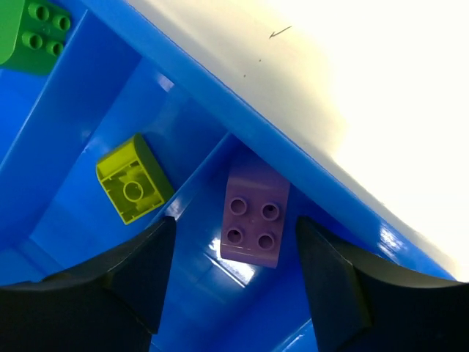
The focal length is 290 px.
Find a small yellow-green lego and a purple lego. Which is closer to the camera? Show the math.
Small yellow-green lego: pixel (137, 187), depth ≈ 17.8 cm
Purple lego: pixel (256, 197), depth ≈ 14.6 cm
Compare the depths: 14.6 < 17.8
Closer to the camera: purple lego
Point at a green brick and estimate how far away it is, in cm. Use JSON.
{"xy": [34, 27], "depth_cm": 16.3}
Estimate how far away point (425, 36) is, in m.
0.157
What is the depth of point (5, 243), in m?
0.198
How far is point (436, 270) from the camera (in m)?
0.100
